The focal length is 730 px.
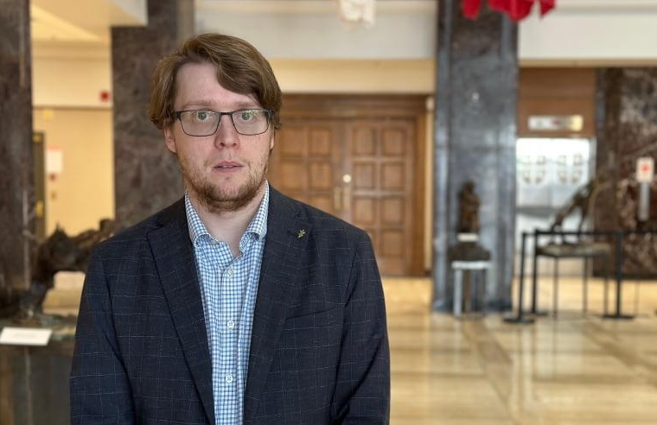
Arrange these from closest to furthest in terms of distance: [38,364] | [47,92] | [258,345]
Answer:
[258,345] → [38,364] → [47,92]

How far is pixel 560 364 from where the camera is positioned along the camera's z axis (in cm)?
664

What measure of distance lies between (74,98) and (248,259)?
10425 millimetres

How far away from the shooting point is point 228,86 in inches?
65.3

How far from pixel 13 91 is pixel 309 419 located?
366 cm

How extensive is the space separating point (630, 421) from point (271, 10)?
6424 mm

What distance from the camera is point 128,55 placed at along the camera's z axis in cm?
788

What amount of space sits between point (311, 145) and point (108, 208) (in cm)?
353

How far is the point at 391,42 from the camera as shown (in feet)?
30.8

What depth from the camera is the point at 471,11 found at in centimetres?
707

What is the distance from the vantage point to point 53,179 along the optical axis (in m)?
11.8

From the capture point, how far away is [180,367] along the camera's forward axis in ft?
5.52

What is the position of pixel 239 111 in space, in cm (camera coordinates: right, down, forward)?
(-20, -23, 168)

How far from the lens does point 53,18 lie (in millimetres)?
8458

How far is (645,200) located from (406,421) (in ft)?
27.8

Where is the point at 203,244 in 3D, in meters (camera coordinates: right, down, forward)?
(-0.31, 0.08, 1.79)

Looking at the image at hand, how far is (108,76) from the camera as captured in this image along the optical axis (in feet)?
37.4

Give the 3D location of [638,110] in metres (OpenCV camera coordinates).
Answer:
(5.04, -1.67, 11.88)

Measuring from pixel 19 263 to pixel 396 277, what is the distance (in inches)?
330

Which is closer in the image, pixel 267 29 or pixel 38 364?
pixel 38 364

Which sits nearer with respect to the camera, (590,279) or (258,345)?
(258,345)

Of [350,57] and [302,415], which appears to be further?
[350,57]

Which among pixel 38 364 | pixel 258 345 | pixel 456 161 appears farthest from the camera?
pixel 456 161
